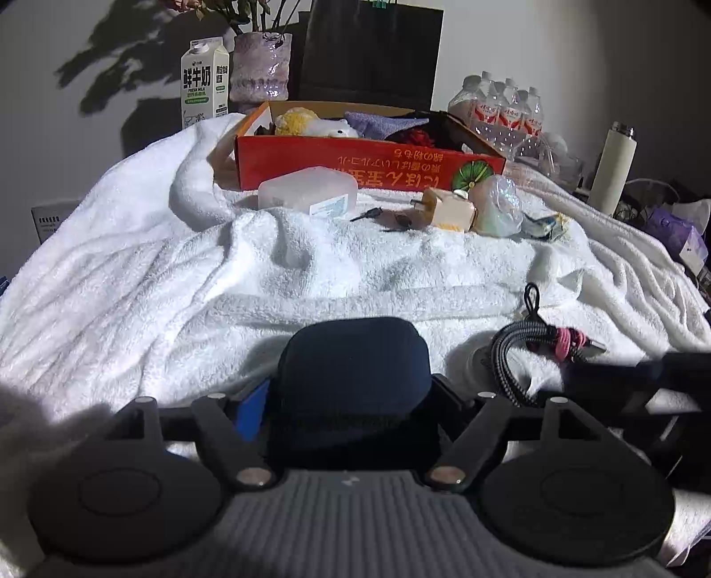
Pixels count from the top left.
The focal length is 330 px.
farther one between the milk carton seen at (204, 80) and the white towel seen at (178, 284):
The milk carton.
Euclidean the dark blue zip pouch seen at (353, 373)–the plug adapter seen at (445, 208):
21.5 cm.
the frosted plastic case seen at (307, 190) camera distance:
28.8 cm.
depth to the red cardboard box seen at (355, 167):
35.3 cm.
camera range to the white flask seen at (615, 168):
43.9 cm.
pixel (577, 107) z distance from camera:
59.5 cm.
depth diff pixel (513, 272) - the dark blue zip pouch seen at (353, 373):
13.5 cm.
